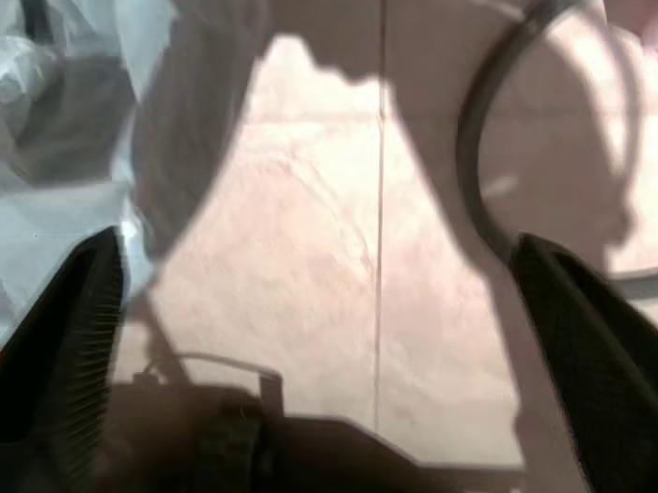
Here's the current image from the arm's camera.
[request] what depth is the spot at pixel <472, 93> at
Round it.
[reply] ~0.41 metres
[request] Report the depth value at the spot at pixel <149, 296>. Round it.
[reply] ~0.53 metres
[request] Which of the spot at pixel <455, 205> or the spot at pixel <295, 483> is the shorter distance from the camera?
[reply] The spot at pixel <455, 205>
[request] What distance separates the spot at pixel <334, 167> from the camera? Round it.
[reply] ~0.45 metres
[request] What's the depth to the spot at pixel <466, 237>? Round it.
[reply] ~0.47 metres
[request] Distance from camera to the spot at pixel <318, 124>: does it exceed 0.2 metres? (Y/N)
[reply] Y
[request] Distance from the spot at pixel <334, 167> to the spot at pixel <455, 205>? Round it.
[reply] ~0.09 metres
